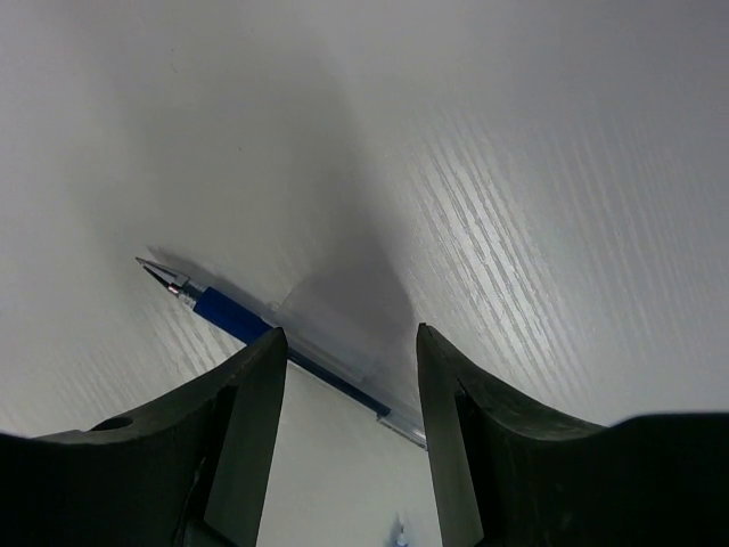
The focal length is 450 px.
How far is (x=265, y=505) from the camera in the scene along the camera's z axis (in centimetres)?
18.1

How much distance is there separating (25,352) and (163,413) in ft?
0.424

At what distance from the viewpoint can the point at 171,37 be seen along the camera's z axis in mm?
143

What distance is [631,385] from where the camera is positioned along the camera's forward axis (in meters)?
0.167

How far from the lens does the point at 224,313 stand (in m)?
0.156

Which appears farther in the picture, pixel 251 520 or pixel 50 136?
pixel 50 136

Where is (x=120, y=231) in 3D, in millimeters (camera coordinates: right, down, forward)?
(-87, -16, 157)

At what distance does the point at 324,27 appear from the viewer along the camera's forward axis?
142 millimetres

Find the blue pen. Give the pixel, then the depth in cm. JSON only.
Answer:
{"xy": [242, 327], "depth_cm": 15.7}

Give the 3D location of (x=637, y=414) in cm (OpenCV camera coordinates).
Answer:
(10.3, 5.2, 16.9)

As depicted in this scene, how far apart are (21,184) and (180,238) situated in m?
0.058

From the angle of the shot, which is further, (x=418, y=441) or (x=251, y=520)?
(x=418, y=441)

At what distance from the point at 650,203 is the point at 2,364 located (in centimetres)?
24.3

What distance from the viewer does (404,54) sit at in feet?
0.469

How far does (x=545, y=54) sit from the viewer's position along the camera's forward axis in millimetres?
142

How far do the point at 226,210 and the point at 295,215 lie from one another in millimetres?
24

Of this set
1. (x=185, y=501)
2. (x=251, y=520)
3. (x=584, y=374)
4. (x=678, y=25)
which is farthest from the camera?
(x=584, y=374)

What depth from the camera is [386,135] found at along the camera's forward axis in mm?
149
